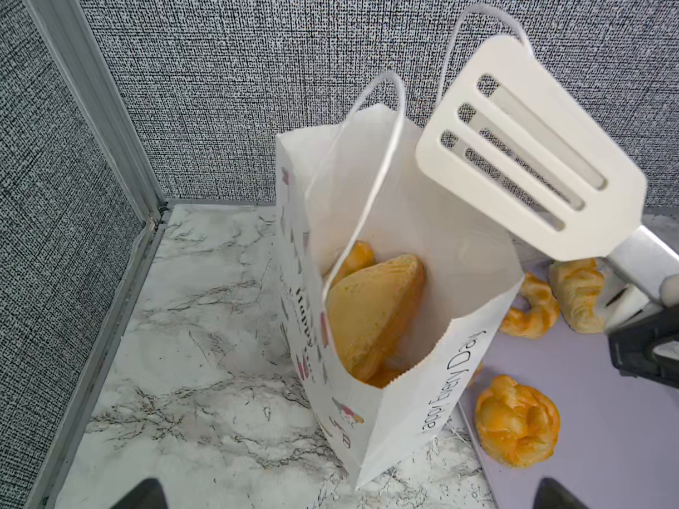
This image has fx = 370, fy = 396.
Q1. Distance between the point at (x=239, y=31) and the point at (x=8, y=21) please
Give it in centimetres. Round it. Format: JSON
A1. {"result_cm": 25}

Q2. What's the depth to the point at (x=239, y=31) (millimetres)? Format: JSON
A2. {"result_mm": 515}

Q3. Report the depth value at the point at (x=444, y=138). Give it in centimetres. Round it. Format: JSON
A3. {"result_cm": 17}

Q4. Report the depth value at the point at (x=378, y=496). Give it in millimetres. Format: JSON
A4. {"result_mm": 380}

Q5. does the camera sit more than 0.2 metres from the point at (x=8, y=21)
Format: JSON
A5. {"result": true}

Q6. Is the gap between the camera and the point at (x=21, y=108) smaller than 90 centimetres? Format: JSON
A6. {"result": true}

